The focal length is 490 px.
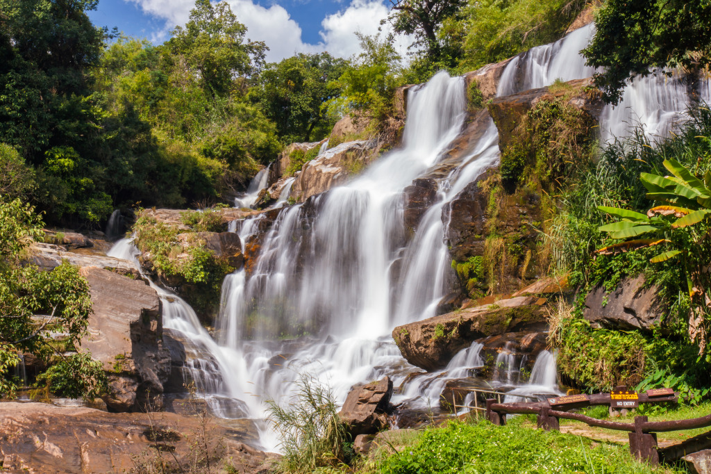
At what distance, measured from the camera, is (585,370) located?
8.48 metres

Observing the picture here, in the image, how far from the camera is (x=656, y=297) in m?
7.92

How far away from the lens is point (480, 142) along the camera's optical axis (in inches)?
774

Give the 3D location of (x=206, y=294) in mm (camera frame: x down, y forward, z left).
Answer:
(2046, 17422, 5321)

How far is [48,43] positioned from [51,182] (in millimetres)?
6337

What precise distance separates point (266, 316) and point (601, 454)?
44.5ft

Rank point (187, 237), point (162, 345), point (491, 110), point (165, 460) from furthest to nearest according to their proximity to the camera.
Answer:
point (187, 237) > point (491, 110) > point (162, 345) > point (165, 460)

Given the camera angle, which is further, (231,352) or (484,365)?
(231,352)

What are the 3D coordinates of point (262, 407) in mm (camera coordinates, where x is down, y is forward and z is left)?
(4356, 12461, 2369)

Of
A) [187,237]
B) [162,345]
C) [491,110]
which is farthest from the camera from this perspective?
[187,237]

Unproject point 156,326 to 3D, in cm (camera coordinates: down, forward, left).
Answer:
(219, 1198, 489)

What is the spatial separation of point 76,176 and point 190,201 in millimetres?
7622

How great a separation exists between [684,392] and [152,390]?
1010 centimetres

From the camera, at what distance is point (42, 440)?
7.32 m

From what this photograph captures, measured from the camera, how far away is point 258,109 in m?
37.2

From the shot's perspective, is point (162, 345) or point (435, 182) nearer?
point (162, 345)

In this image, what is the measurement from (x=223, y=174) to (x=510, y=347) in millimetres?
22935

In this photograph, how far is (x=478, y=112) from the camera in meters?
22.2

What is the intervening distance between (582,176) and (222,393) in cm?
1039

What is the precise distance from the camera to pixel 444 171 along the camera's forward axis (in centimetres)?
1800

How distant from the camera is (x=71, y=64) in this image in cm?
2158

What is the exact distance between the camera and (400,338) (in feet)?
38.4

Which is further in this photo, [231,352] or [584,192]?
[231,352]
